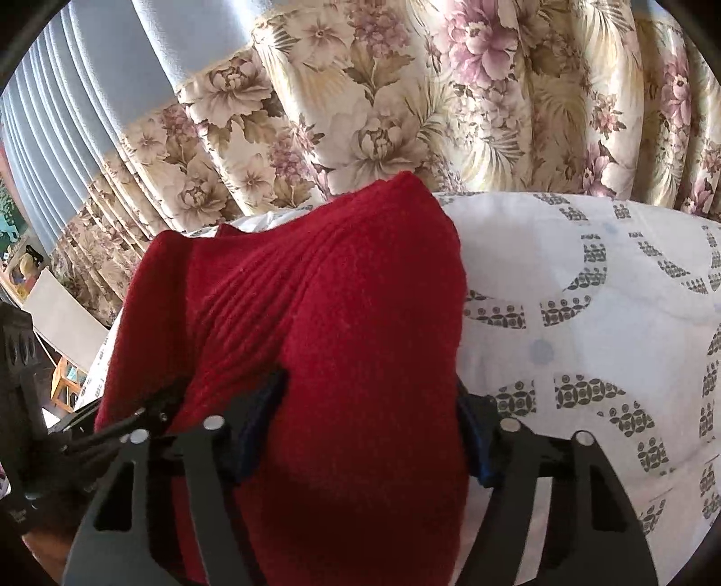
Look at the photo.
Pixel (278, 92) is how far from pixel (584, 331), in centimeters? 41.4 centimeters.
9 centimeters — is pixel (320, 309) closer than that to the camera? Nope.
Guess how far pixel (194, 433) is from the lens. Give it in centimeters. 6.9 centimeters.
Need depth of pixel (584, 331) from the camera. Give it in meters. 0.125 meters.
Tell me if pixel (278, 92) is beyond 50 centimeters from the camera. Nope.
